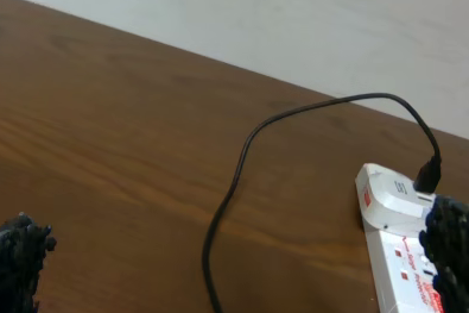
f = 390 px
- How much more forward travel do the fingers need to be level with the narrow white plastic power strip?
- Around 182 millimetres to go.
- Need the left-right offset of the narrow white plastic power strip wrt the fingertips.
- 142 millimetres to the right or so.
